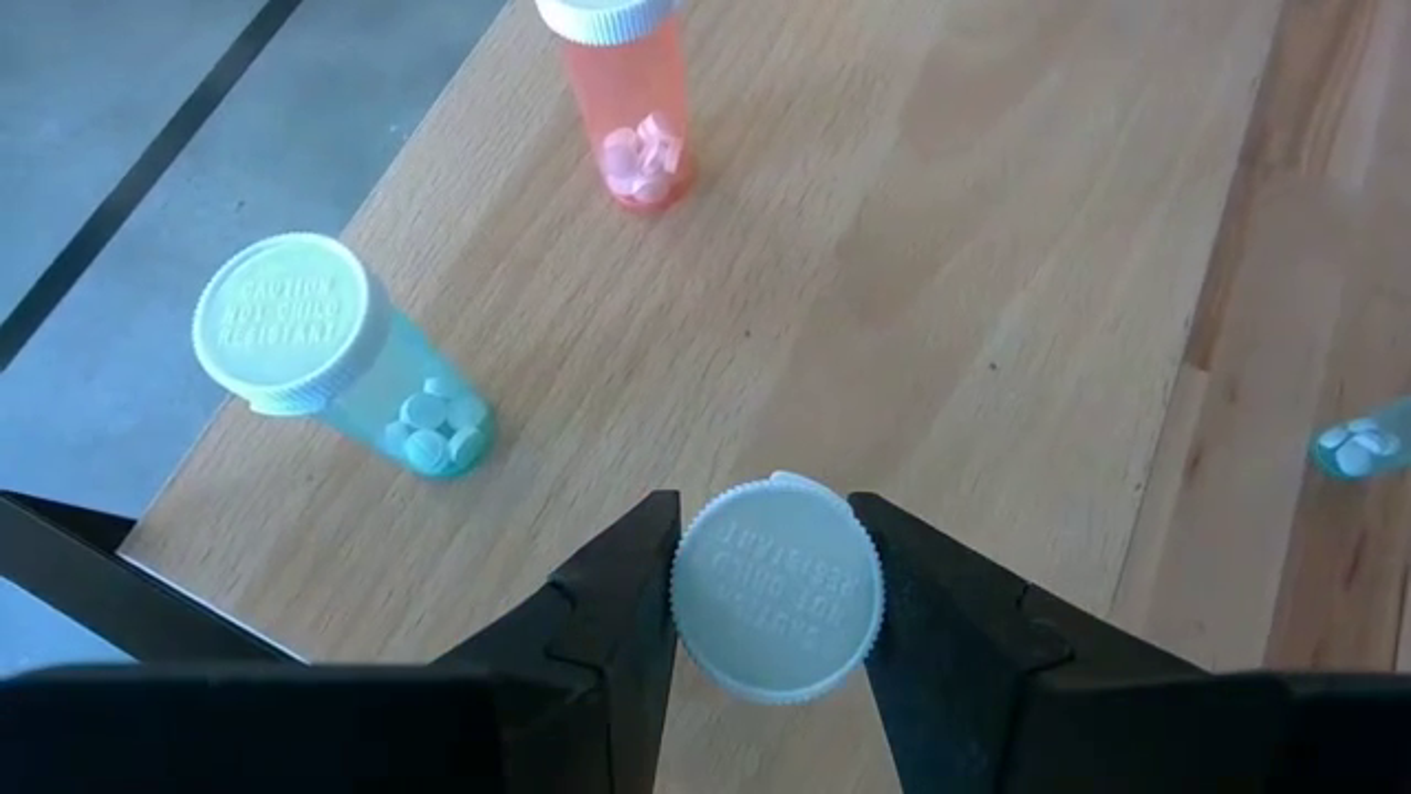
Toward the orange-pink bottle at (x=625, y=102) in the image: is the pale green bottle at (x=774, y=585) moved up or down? Up
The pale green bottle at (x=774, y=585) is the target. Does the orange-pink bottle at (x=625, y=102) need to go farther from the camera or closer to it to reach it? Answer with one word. Closer
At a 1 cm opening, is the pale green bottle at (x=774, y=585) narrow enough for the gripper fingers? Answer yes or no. No
